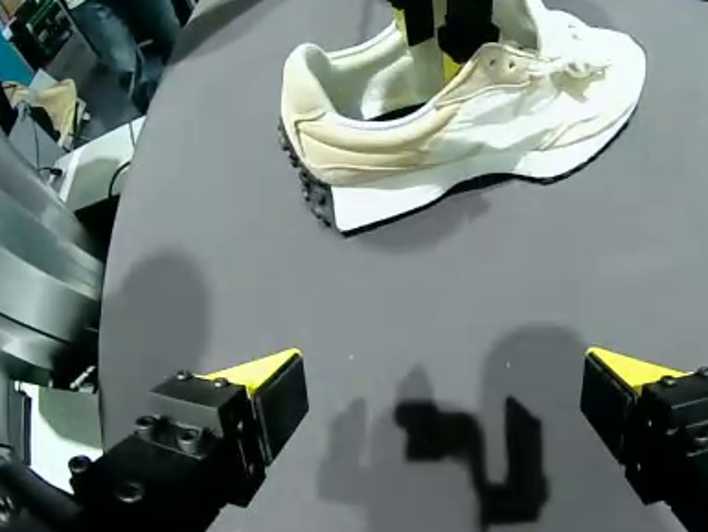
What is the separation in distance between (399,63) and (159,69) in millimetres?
1415

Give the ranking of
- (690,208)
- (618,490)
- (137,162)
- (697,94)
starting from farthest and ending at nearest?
(137,162)
(697,94)
(690,208)
(618,490)

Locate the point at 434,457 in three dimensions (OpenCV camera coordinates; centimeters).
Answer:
(4.3, 11.8, 21.5)

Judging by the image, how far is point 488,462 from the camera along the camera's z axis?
0.20 metres

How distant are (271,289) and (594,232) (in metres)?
0.23

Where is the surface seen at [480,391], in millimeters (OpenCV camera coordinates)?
(73, 78, 221)

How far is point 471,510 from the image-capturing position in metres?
0.20

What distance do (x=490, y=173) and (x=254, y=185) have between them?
19.5cm

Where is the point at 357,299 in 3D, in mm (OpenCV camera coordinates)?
(2, 22, 264)

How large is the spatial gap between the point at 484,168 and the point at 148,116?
41.1 cm

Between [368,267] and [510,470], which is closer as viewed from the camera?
[510,470]

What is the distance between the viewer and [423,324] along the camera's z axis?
245 mm

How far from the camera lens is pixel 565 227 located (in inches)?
9.40

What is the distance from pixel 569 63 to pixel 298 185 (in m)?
0.22

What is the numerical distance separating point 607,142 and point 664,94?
100 mm

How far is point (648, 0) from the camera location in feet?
0.95

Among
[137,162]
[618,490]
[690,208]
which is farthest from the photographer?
[137,162]

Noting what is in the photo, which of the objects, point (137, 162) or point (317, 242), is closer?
point (317, 242)

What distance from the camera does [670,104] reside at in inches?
9.53

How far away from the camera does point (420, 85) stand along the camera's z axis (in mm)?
257

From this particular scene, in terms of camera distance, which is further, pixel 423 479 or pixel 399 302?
pixel 399 302

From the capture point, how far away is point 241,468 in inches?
3.03

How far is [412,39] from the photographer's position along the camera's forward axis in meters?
0.22
